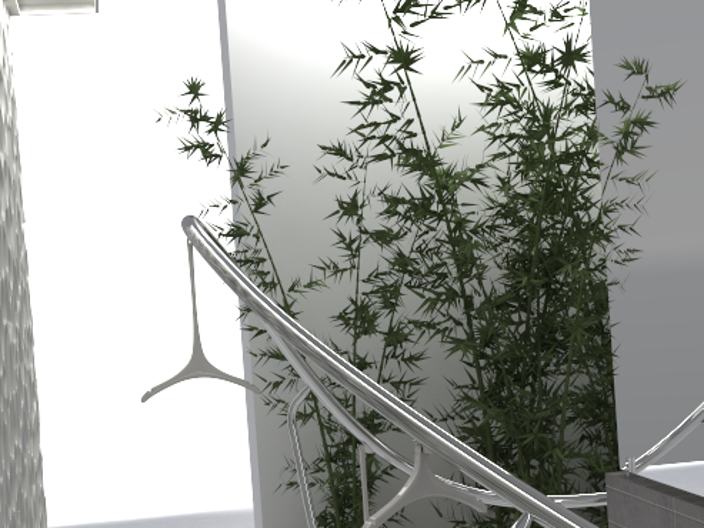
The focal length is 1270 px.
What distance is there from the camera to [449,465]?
7793 millimetres

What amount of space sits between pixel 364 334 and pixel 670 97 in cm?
317

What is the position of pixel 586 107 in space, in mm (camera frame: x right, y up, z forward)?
(1259, 841, 6926)

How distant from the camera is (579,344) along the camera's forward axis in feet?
22.4

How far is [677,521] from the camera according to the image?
4.31 m

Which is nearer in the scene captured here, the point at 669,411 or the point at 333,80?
the point at 669,411

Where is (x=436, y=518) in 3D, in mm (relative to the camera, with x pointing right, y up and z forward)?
(516, -1567, 7772)

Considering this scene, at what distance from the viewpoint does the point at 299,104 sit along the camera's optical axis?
7664mm

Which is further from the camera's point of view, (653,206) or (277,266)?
(277,266)

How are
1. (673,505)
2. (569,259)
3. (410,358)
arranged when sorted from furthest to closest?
(569,259) → (410,358) → (673,505)

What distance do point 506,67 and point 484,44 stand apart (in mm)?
656

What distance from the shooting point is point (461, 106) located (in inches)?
309

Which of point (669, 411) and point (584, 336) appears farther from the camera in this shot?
point (584, 336)

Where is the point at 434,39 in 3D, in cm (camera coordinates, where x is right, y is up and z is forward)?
(50, 138, 784)

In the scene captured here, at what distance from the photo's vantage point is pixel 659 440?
14.8ft

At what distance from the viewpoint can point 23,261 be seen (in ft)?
17.5

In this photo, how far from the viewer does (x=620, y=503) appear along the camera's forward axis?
4771 mm

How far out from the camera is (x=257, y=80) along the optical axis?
25.0 ft

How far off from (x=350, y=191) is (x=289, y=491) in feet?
6.08

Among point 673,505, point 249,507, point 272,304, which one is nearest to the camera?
point 272,304

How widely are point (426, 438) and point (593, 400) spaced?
167 inches

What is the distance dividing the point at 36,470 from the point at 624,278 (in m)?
2.48

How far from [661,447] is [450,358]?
132 inches
